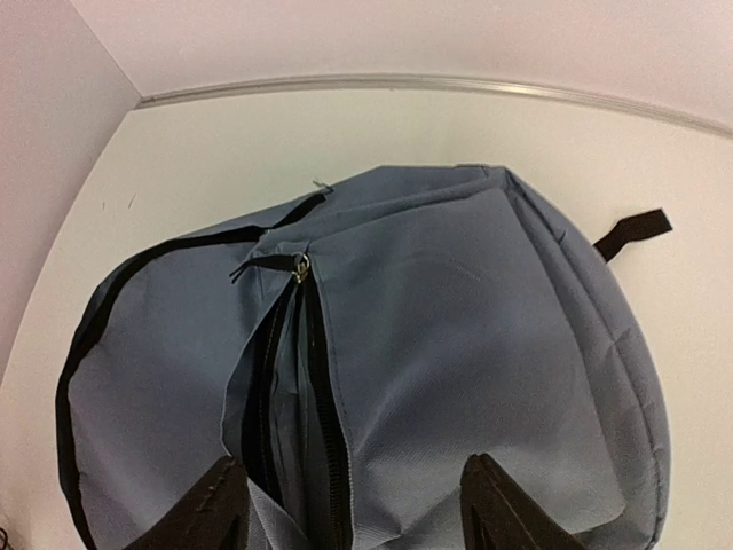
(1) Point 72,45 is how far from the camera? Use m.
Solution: 0.450
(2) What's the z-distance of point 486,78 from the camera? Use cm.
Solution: 43.5
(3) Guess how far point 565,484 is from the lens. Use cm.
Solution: 15.1
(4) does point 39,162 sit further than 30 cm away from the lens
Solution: yes
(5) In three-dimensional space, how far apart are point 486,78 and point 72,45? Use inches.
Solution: 25.2
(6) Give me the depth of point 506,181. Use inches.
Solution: 11.5
